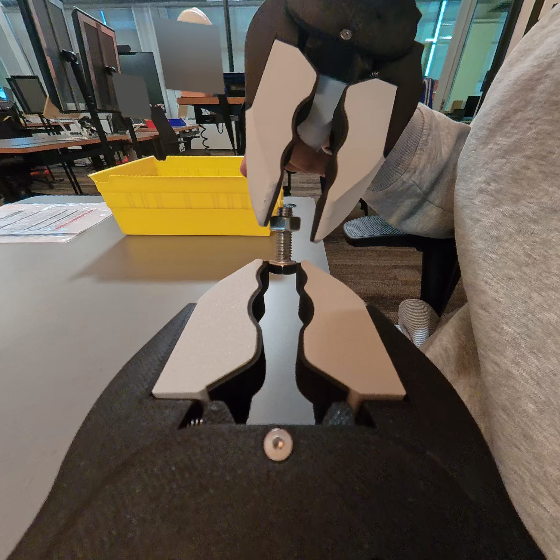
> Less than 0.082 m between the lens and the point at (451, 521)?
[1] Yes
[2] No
[1] Yes
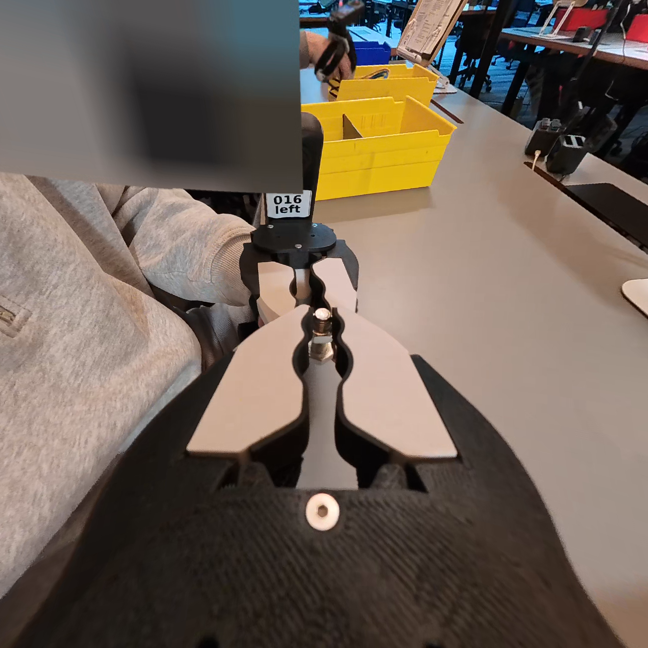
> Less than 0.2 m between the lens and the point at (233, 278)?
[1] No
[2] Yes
[1] No
